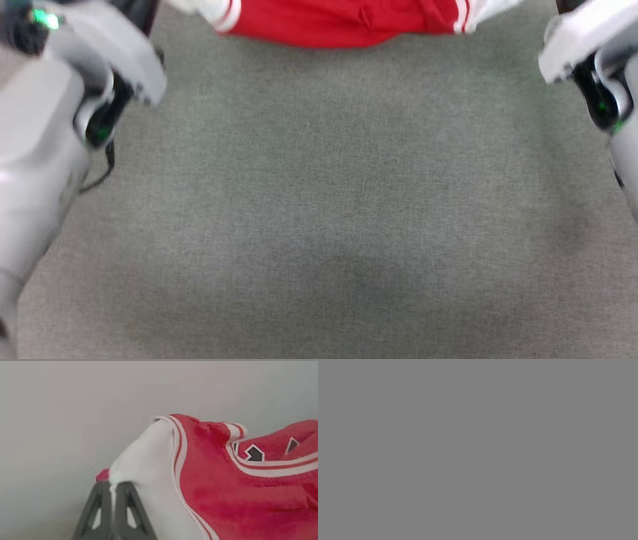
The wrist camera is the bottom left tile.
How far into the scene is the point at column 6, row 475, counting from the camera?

Estimated at 0.367 m.

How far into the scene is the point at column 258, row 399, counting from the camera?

Estimated at 0.441 m.

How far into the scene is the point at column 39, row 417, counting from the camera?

Estimated at 0.333 m.

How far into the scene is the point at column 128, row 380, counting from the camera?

Estimated at 0.346 m.

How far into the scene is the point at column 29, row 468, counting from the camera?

Estimated at 0.374 m.

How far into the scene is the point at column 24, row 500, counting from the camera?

Estimated at 0.402 m.

